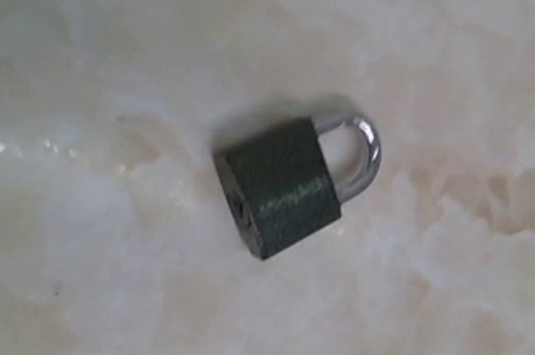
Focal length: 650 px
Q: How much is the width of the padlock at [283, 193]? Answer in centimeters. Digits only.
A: 3.2
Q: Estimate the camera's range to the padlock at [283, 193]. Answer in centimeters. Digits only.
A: 17.7
